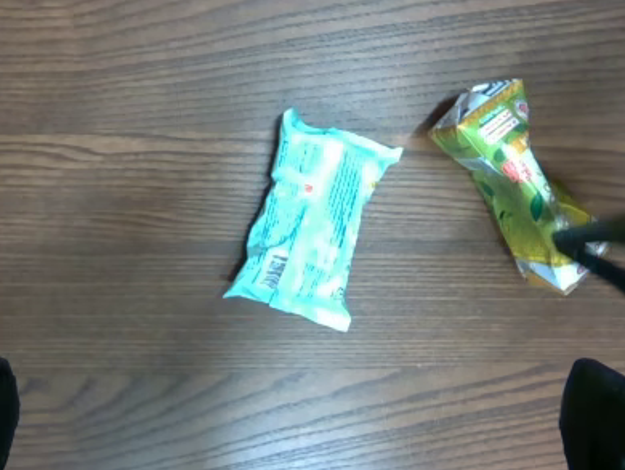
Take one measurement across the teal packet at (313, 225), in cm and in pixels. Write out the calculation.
Actual size ≈ 12.0 cm
Opposite edges: (286, 310), (344, 131)
Apparent size = √((344 - 286)² + (310 - 131)²) = 188 px
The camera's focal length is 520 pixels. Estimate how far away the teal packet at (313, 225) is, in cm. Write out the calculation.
Depth = focal length × actual size / apparent size = 520 × 12.0 / 188 = 33.2 cm
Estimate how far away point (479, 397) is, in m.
0.37
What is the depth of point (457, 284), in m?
0.36
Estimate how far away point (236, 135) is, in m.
0.35
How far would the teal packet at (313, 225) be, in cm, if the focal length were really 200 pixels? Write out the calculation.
Depth = focal length × actual size / apparent size = 200 × 12.0 / 188 = 12.8 cm
